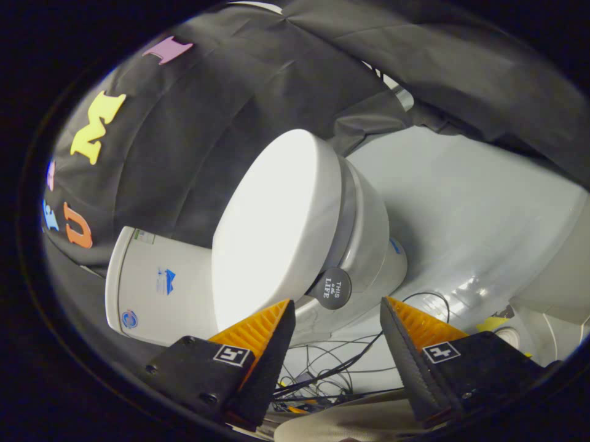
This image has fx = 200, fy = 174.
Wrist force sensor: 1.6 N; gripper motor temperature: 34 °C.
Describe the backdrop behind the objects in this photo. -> Dark, wrinkled fabric hangs behind the objects, with colourful letters on its left side.
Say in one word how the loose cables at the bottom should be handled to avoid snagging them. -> Carefully
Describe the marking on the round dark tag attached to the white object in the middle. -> The round dark tag has light-coloured lettering that includes the word "LIFE".
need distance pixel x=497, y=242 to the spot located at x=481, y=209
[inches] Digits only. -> 4.7
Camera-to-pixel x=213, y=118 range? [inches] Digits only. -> 29.6
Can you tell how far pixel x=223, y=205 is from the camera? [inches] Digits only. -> 43.1
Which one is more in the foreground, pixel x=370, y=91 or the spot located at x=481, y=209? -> spot located at x=481, y=209
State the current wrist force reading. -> 1.6 N
